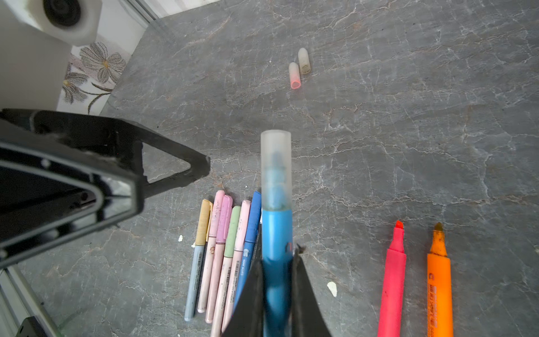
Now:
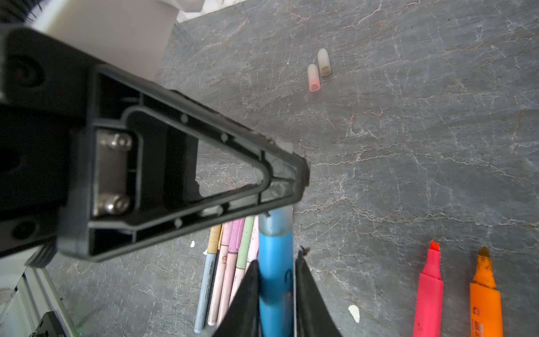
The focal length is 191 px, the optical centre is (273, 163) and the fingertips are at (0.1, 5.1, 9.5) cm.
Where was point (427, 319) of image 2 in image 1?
[392, 287]
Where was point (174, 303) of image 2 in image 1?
[164, 296]
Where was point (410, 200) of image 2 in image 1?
[380, 186]
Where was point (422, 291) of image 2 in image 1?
[389, 264]
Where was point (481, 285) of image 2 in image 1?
[435, 255]
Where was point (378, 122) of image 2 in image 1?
[353, 117]
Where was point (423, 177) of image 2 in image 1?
[391, 165]
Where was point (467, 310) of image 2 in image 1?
[425, 276]
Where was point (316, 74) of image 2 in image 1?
[296, 72]
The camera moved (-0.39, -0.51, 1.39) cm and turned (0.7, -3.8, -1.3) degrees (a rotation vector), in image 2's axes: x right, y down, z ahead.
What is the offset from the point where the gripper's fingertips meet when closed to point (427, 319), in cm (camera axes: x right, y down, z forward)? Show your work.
In image 1: (392, 287)
Lens distortion: small
Without the rotation = (392, 287) rotated by (-0.7, 3.8, 1.3) degrees = (408, 299)
Disparity in y = 299 − 319 = -20 px
Pixels from centre = 299 − 163 = 136 px
Depth = (focal length × move down − pixels from centre × move ahead) / disparity = (191 × (-0.51) − 136 × 1.39) / (-20) = (-97.41 − 189.04) / (-20) = -286.45 / (-20) = 14.3 cm
Right of the camera ≈ 11.6 cm
Down from the camera ≈ 11.0 cm
Offset = (right, down, depth) − fingertips = (11.6, 11.0, 14.3) − (0.1, 5.1, 9.5) = (11.5, 5.9, 4.8) cm
Would closing now pinch that exact spot? no
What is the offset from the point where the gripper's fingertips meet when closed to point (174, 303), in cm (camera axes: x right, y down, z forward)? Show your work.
In image 1: (164, 296)
Lens distortion: small
Without the rotation = (164, 296) rotated by (-0.7, 3.8, 1.3) degrees = (176, 292)
Disparity in y = 292 − 303 = -11 px
Pixels from centre = 292 − 163 = 129 px
Depth = (focal length × move down − pixels from centre × move ahead) / disparity = (191 × (-0.51) − 129 × 1.39) / (-11) = (-97.41 − 179.31) / (-11) = -276.72 / (-11) = 25.2 cm
Right of the camera ≈ -13.2 cm
Down from the camera ≈ 17.4 cm
Offset = (right, down, depth) − fingertips = (-13.2, 17.4, 25.2) − (0.1, 5.1, 9.5) = (-13.3, 12.3, 15.7) cm
Would closing now pinch that exact spot? no
